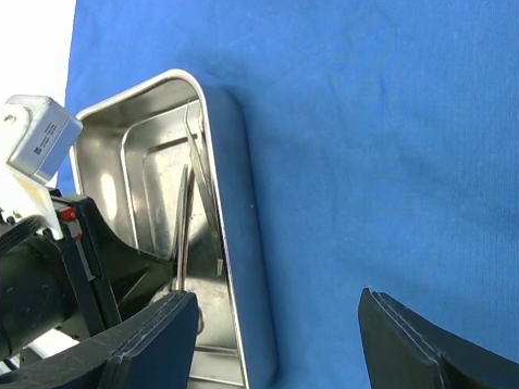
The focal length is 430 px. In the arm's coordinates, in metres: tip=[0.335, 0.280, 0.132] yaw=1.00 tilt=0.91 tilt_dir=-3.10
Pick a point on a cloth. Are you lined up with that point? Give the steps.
Cloth: pixel (439, 133)
Spot straight below the gripper: (397, 246)
Error right in the image ≈ 0.019 m
Error up in the image ≈ 0.063 m
Image right, in the arm's axes = (cos(yaw), sin(yaw)) = (cos(1.00), sin(1.00)) = (0.540, 0.841)
Image up, in the arm's axes = (-sin(yaw), cos(yaw)) = (-0.841, 0.540)
Move = error right · image right + error up · image up = 0.019 · (0.540, 0.841) + 0.063 · (-0.841, 0.540) = (-0.043, 0.050) m
Goal = tip + move = (0.335, 0.280) + (-0.043, 0.050) = (0.292, 0.330) m
Length of the move = √((-0.043)² + 0.050²) = 0.066 m
Lined up (within 0.02 m)? 0.066 ≥ 0.02, so no
